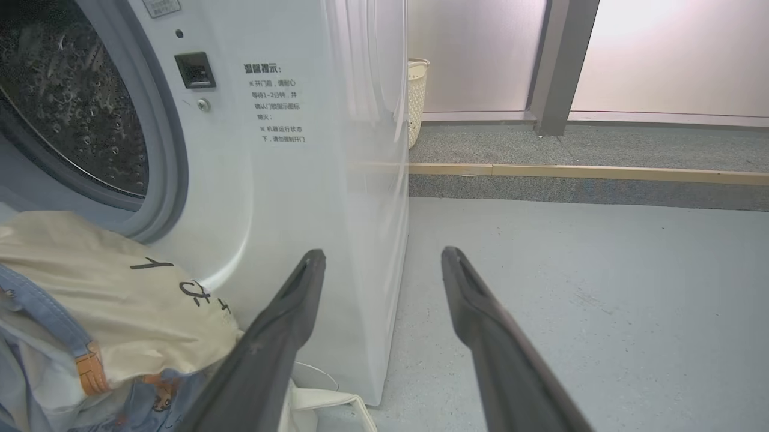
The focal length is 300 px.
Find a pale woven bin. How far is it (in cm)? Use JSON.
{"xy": [417, 63], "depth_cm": 76.7}
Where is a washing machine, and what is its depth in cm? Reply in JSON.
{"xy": [204, 126], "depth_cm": 21.8}
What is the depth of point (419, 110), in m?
0.865
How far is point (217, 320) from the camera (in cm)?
24.7
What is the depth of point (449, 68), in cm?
103.2
